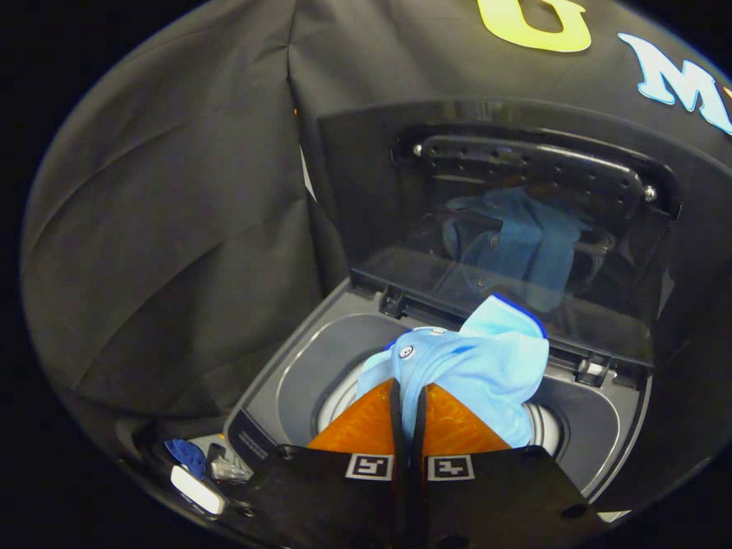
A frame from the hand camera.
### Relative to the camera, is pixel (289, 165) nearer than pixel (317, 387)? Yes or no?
No.

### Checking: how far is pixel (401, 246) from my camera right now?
Looks like 27.8 cm.

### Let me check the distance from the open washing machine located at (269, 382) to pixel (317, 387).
Estimated: 6.2 cm.

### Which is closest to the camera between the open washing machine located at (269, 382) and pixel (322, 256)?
That would be the open washing machine located at (269, 382).

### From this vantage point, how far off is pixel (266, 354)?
It's about 74.3 cm away.

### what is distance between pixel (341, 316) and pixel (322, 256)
They're about 49.9 cm apart.

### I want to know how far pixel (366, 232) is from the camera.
It's about 28.4 cm away.

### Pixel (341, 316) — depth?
About 32.5 cm.

